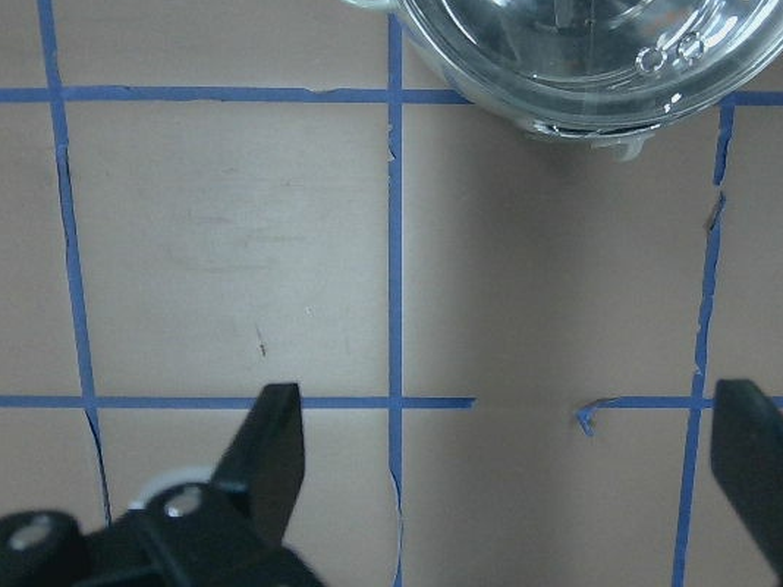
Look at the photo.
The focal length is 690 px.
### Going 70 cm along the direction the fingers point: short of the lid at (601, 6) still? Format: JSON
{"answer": false}

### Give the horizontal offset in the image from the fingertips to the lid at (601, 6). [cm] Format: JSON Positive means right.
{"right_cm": 7.4}

